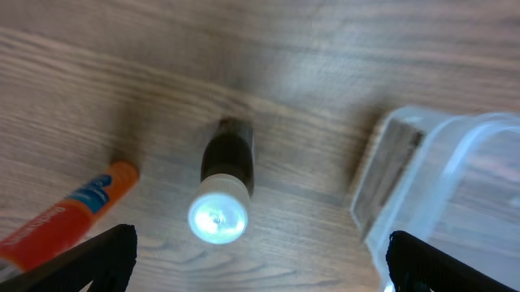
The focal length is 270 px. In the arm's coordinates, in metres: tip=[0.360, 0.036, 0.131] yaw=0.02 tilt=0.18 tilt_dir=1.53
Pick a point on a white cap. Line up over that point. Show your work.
White cap: pixel (217, 213)
Where the gripper would land: (258, 141)
Offset right in the picture ≈ -0.019 m
Offset up in the picture ≈ -0.005 m
Picture right, in the arm's axes = (cos(yaw), sin(yaw)) = (cos(0.02), sin(0.02)) = (1.000, 0.020)
Picture up, in the arm's axes = (-sin(yaw), cos(yaw)) = (-0.020, 1.000)
Move = offset right × picture right + offset up × picture up = -0.019 × (1.000, 0.020) + (-0.005) × (-0.020, 1.000) = (-0.019, -0.005) m
Goal = tip + move = (0.360, 0.036) + (-0.019, -0.005) = (0.341, 0.031) m
Length of the move = √((-0.019)² + (-0.005)²) = 0.01965 m
Already lined up (within 0.02 m)? 0.01965 < 0.02, so yes
